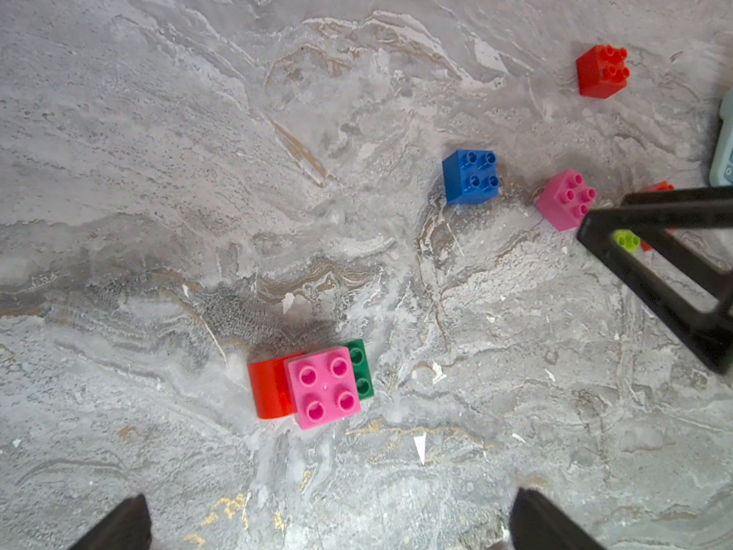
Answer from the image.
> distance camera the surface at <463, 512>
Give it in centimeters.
Approx. 26.4 centimeters.
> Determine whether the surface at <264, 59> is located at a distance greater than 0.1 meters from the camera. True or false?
True.
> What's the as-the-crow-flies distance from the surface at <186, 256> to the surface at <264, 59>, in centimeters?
Approx. 13.4 centimeters.
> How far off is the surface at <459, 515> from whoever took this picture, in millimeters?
Approx. 262 millimeters.
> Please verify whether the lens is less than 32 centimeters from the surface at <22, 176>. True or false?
True.
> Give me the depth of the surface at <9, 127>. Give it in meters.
Approx. 0.191 meters.
